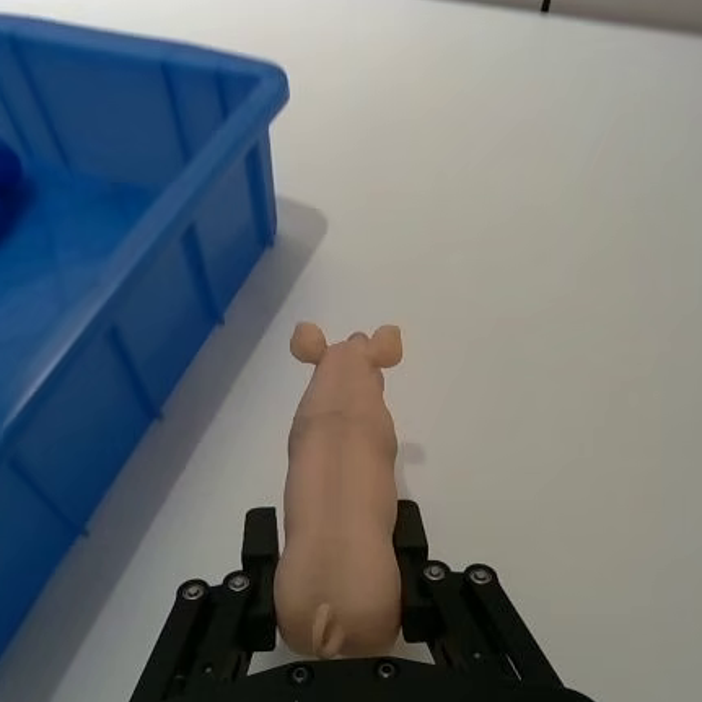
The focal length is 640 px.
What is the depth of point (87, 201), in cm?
30.0
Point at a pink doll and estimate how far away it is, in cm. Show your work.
Pixel: (339, 447)
Edges: (285, 489), (396, 491)
Size in the image = sqrt((396 - 285)^2 + (491 - 489)^2) = 111 px
Actual size: about 2.8 cm
Distance = focal length * actual size / size in the image = 640 * 2.8 / 111 = 16.1 cm
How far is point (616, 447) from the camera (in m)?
0.216
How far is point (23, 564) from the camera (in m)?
0.181
